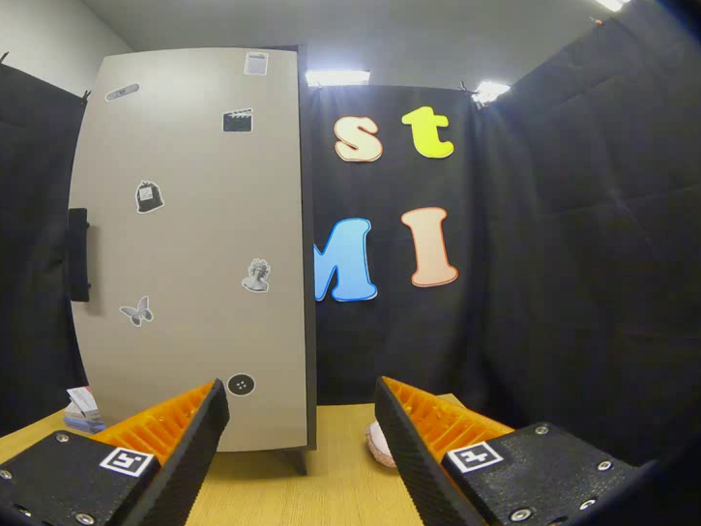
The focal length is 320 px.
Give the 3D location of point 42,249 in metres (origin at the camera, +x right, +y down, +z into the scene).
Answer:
(-1.139, -0.032, 0.725)

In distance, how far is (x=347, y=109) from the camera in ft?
3.737

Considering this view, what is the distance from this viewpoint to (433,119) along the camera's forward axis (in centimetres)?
116.1

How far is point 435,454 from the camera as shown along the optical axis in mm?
82

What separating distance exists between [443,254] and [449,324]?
10.82 inches

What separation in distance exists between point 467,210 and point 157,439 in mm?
1176

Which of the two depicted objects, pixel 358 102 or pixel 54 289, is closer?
pixel 54 289

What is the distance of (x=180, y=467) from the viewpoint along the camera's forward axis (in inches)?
2.62

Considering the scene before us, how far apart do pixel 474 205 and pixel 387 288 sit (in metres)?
0.493

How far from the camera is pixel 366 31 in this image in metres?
1.762

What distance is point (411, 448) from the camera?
0.307 feet

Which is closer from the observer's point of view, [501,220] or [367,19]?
[501,220]

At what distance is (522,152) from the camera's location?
92.6cm

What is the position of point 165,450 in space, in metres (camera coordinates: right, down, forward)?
(-0.059, 0.076, 0.074)

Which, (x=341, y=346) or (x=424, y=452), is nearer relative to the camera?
(x=424, y=452)

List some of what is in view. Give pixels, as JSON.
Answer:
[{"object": "door", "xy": [200, 248]}]

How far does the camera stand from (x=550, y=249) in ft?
2.655

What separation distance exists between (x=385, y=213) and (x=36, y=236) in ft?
4.468
